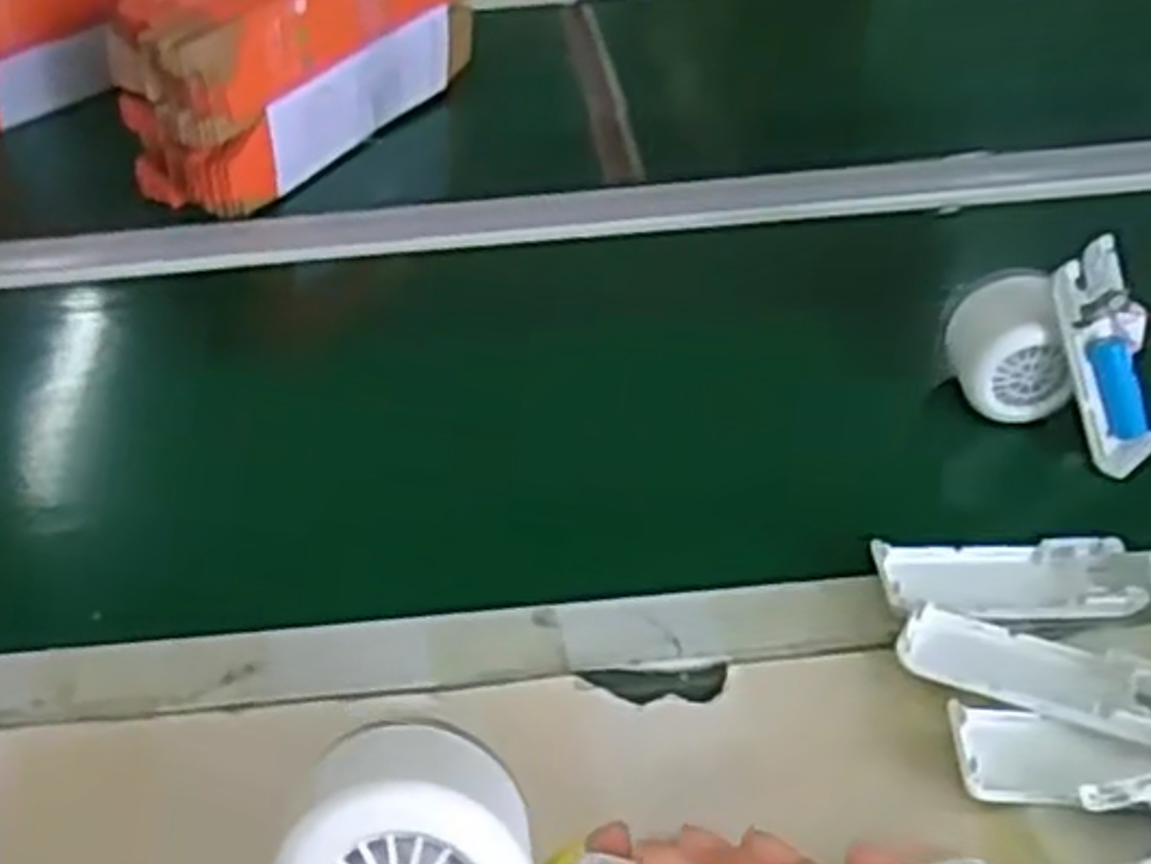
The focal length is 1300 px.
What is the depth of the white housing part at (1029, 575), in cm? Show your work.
Endpoints: (879, 583), (1149, 577)
Real span ~ 11.6 cm
Span in pixels = sqrt((1149 - 879)**2 + (583 - 577)**2) = 270 px
Depth = focal length * real span / span in pixels = 1300 * 11.6 / 270 = 55.9 cm
